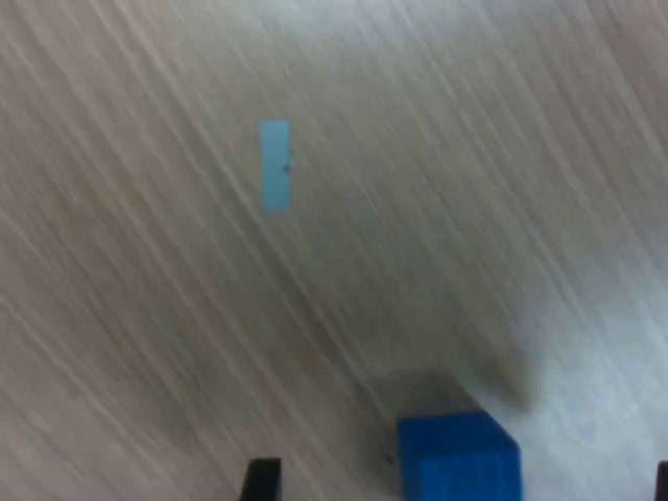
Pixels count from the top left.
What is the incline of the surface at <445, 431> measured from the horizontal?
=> Around 89°
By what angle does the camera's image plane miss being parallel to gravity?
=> Around 82°
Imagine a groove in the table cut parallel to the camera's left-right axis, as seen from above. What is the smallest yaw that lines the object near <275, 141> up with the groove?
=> Around 89°
